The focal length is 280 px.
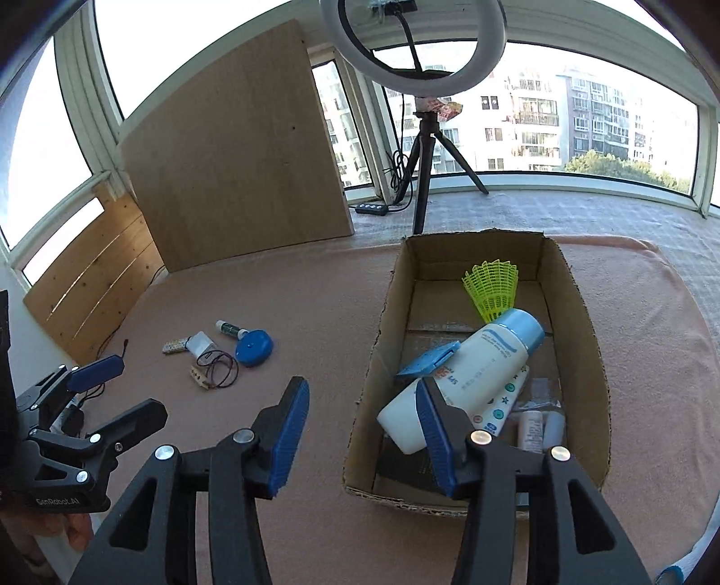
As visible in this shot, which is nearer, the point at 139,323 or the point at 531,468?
the point at 531,468

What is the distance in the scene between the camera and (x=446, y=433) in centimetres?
7.7

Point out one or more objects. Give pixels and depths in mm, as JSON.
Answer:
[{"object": "cardboard box", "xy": [594, 383], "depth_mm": 140}]

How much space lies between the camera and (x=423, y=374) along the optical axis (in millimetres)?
180

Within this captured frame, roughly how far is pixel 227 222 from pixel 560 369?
59.2cm

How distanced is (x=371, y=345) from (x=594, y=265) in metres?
0.316

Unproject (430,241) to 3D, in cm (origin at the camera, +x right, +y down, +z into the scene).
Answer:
(7.5, -7.7, 29.1)

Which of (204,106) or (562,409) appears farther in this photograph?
(204,106)

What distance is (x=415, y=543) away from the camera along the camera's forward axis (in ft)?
0.483

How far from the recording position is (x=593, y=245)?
0.956 ft

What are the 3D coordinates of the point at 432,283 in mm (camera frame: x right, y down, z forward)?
(83, -34, 319)

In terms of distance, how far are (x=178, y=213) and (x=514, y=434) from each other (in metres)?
0.711

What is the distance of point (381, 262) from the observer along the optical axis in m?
0.382

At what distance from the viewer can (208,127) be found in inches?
14.82

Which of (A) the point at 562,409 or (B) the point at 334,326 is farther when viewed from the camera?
(B) the point at 334,326

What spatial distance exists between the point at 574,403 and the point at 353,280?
29.7cm

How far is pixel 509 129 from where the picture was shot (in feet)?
1.312

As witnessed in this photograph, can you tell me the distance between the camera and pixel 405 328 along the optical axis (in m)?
0.284
